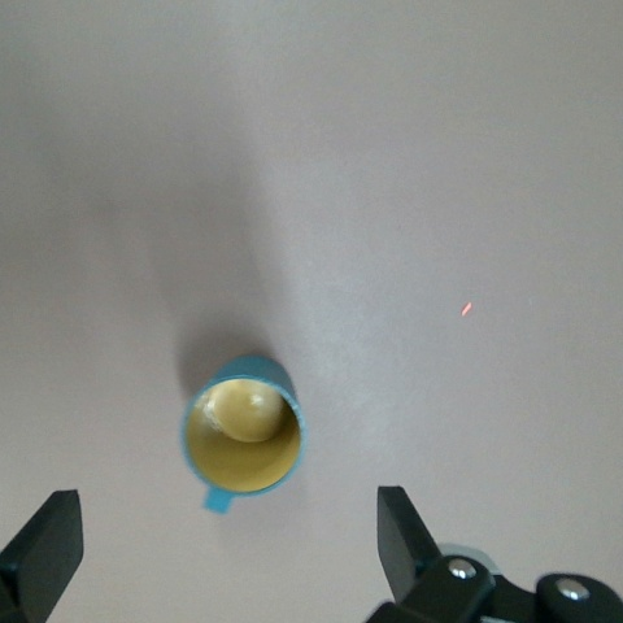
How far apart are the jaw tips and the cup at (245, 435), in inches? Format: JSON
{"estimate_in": 9.9}
